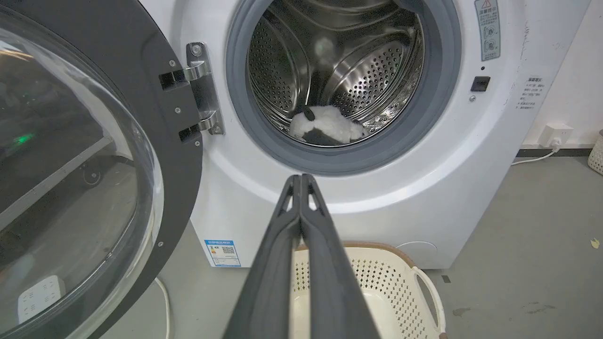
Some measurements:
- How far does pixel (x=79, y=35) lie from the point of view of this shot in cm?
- Approximately 19.6 cm
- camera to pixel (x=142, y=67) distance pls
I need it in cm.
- Approximately 24.8 cm
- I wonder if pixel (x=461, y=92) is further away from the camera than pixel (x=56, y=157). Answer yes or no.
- Yes
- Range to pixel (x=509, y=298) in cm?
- Approximately 52.1 cm
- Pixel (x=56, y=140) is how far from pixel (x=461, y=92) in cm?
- Approximately 50.0 cm
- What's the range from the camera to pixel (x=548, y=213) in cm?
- Approximately 71.8 cm
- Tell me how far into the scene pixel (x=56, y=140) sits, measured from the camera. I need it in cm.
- Approximately 20.9 cm
